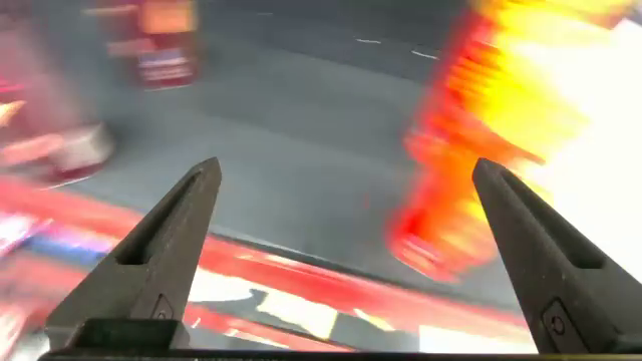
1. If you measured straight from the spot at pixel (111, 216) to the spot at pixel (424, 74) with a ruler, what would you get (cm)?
about 41 cm
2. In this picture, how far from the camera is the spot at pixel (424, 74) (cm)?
about 46 cm
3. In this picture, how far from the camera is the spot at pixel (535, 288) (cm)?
about 9 cm
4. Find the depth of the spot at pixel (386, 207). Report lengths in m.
about 0.34 m
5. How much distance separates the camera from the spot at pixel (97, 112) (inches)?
about 15 in
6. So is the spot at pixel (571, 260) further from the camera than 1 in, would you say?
yes
